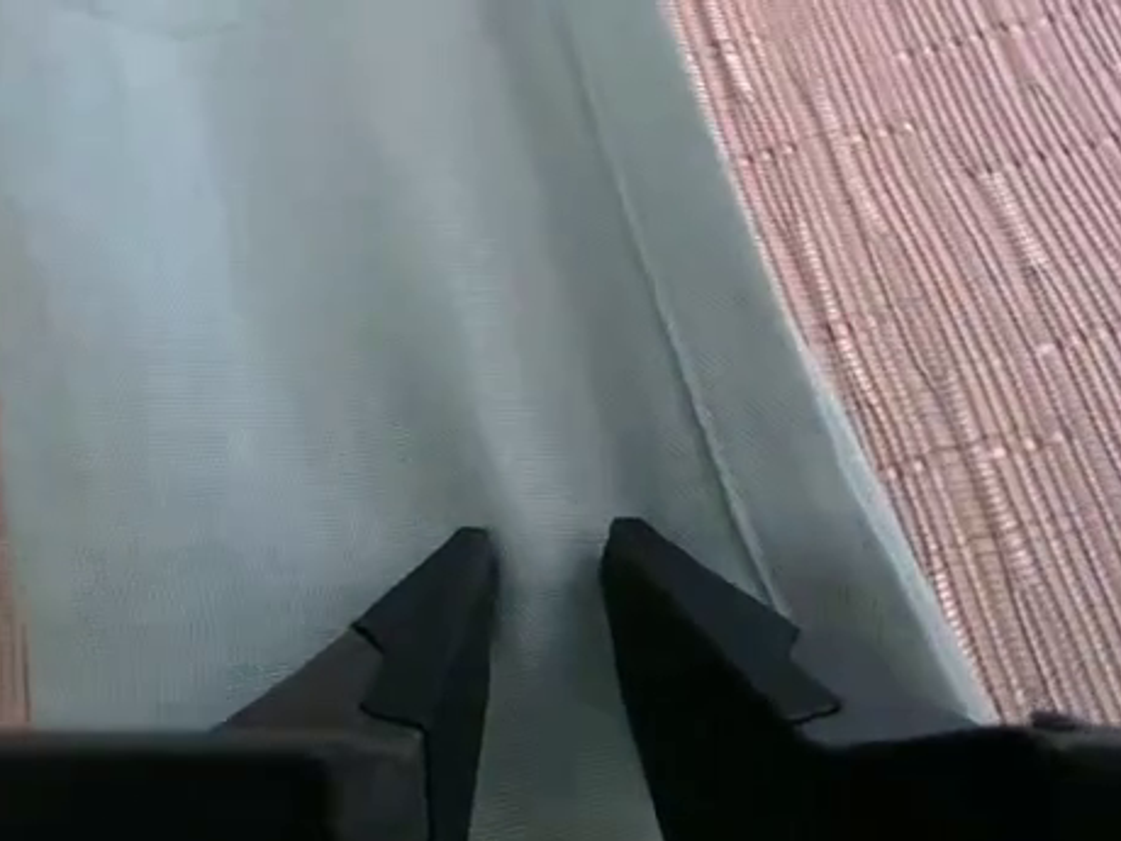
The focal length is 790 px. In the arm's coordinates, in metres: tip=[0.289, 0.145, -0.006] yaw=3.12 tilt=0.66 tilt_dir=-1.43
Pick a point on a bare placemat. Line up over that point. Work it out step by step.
Bare placemat: pixel (1005, 154)
Spot straight below the gripper: (577, 576)
Offset right in the picture ≈ 0.069 m
Offset up in the picture ≈ 0.065 m
Picture right, in the arm's axes = (cos(yaw), sin(yaw)) = (cos(3.12), sin(3.12)) = (-1.000, 0.022)
Picture up, in the arm's axes = (-sin(yaw), cos(yaw)) = (-0.022, -1.000)
Move = offset right × picture right + offset up × picture up = 0.069 × (-1.000, 0.022) + 0.065 × (-0.022, -1.000) = (-0.070, -0.063) m
Goal = tip + move = (0.289, 0.145) + (-0.070, -0.063) = (0.219, 0.082) m
Length of the move = √((-0.070)² + (-0.063)²) = 0.094 m
Lined up to begin with (within 0.02 m)? 0.094 ≥ 0.02, so no
